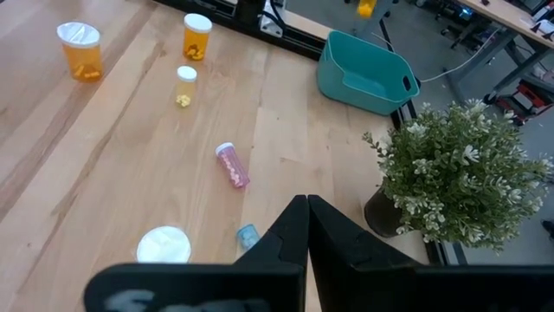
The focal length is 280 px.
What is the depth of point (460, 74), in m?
2.973
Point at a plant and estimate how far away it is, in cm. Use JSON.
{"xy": [462, 181], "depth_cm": 27.8}
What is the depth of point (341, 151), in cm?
50.1
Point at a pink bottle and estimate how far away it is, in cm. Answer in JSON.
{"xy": [226, 154], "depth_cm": 39.0}
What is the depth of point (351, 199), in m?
0.445
